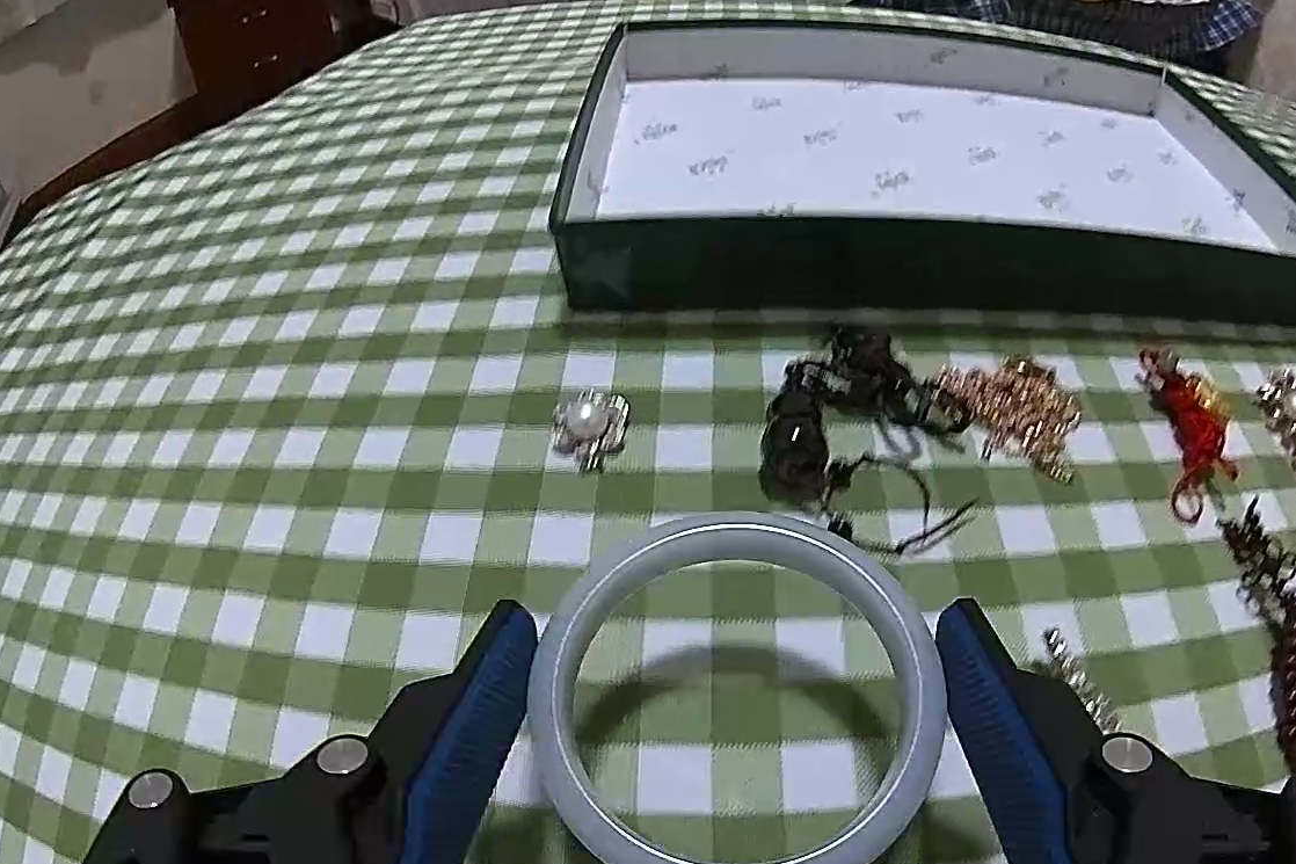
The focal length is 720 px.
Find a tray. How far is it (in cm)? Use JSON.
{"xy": [741, 164], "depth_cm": 28.4}
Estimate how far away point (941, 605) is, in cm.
15.6
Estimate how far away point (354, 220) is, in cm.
26.5
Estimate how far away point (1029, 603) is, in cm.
15.6
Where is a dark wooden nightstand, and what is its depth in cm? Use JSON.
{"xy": [252, 27], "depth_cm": 140.2}
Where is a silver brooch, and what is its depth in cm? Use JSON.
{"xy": [587, 425], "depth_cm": 18.5}
